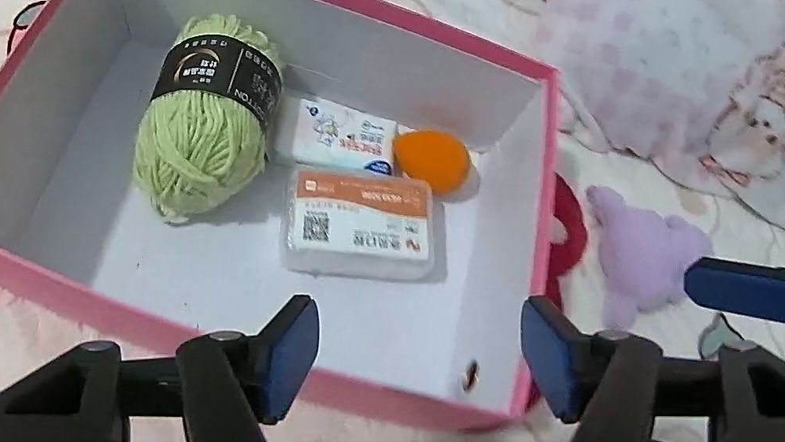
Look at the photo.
From the camera's viewpoint, on which side of the white tissue pack located at (x=345, y=135) is the green yarn ball located at (x=203, y=127) located: right or left?

left

Which direction, left or right as seen by the camera, moves the green yarn ball located at (x=203, y=127) horizontally farther from the orange label located at (x=361, y=229)?

left

